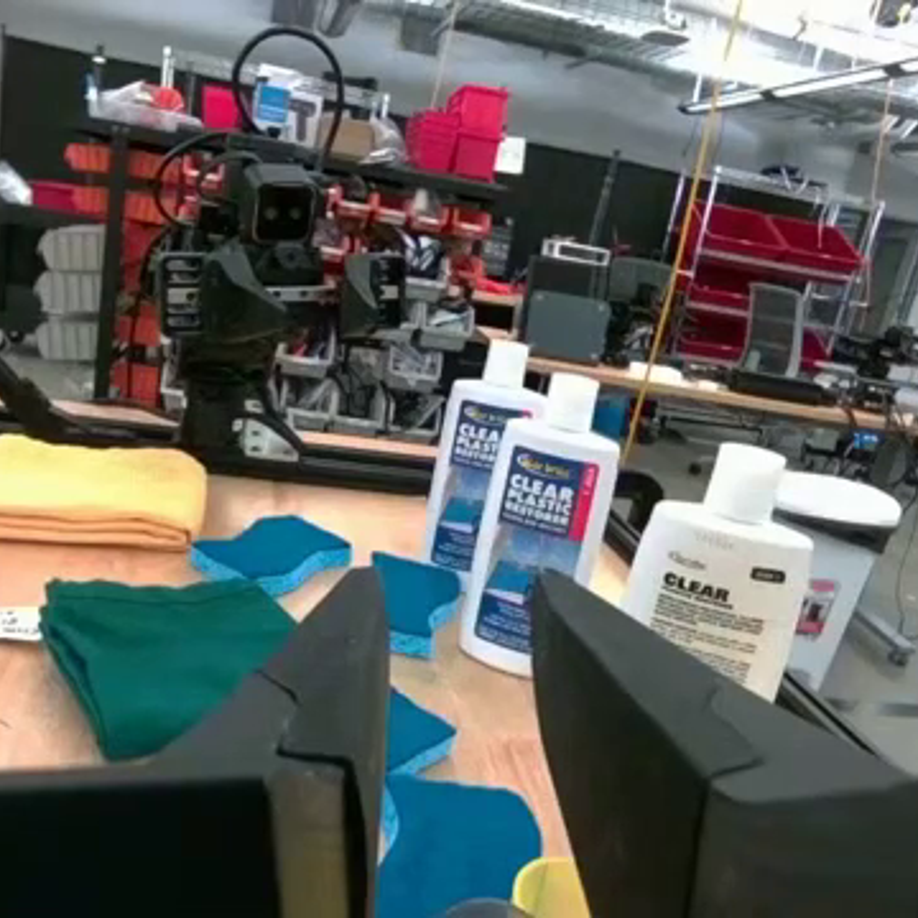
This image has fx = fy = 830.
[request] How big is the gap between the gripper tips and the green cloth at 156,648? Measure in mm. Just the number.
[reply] 340
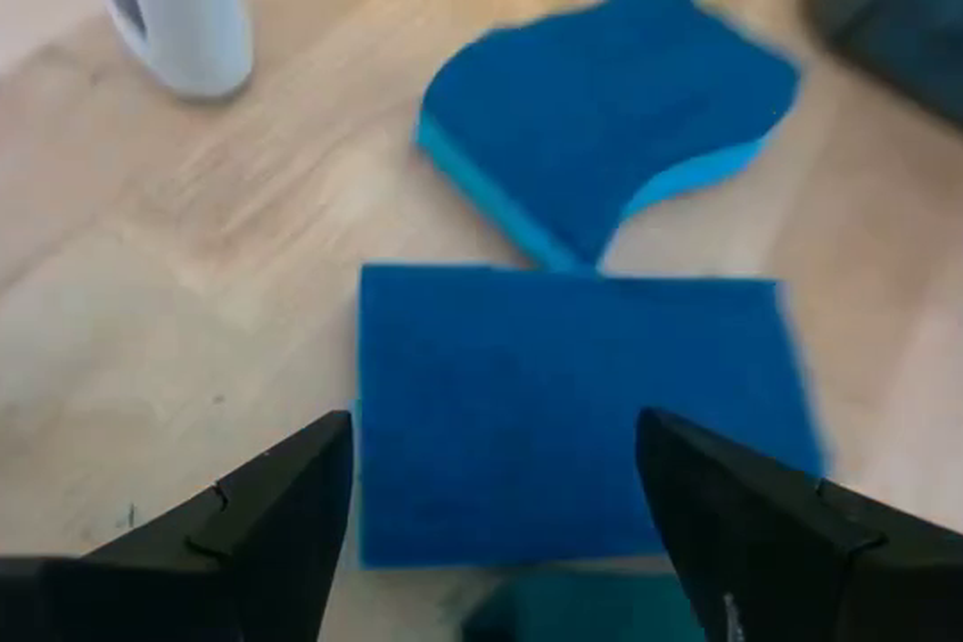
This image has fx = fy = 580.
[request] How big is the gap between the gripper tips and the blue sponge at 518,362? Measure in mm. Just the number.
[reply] 21
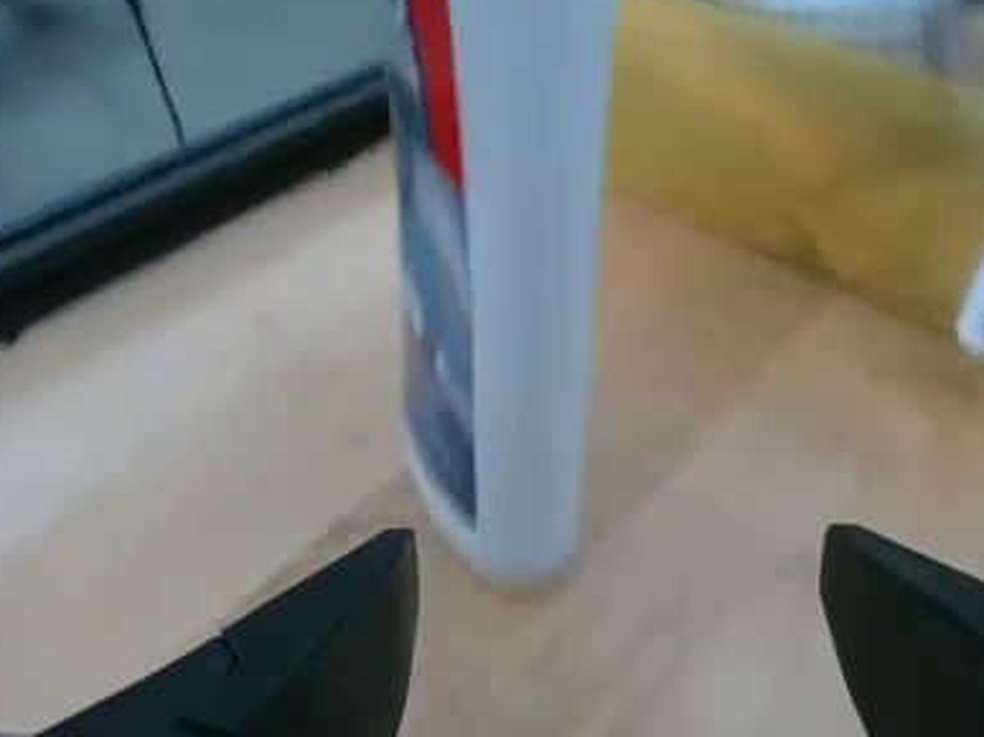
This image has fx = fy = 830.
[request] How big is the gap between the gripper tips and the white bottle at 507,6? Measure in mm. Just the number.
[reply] 67
